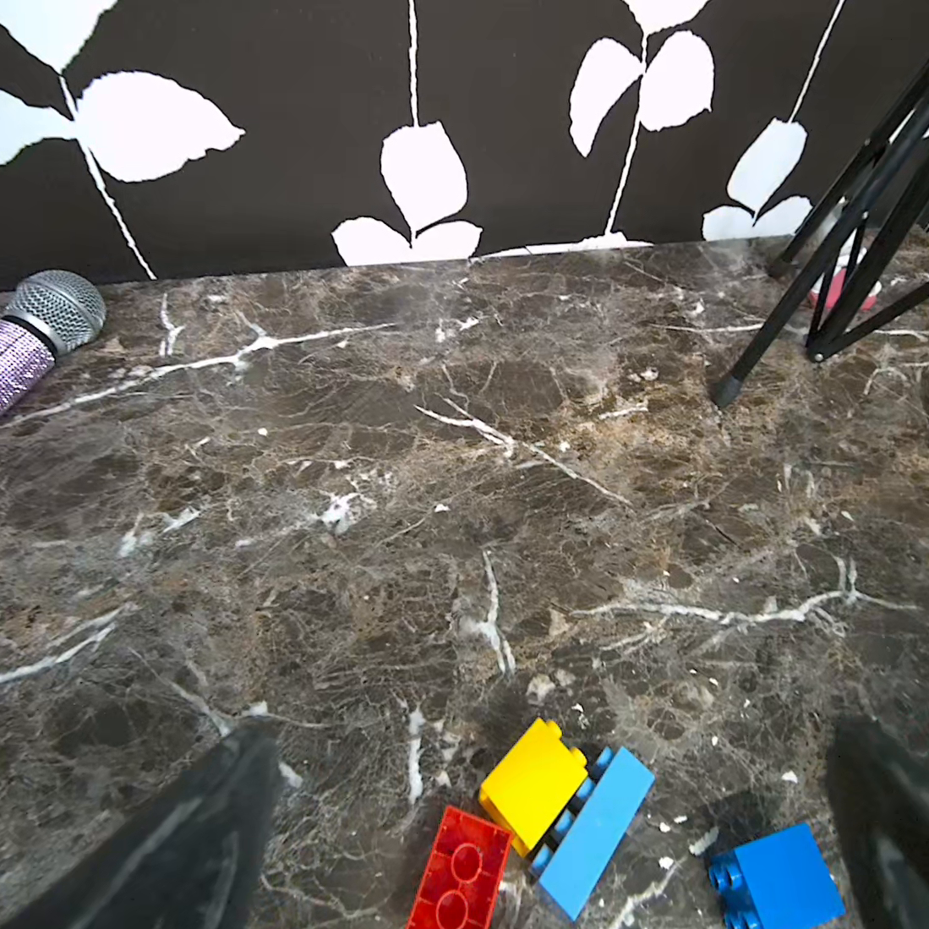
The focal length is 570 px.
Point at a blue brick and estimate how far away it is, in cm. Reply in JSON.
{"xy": [773, 880], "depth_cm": 24.4}
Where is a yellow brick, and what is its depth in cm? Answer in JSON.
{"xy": [526, 792], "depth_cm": 25.2}
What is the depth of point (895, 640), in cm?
35.7
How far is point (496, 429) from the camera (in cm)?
42.0
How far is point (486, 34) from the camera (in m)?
0.447
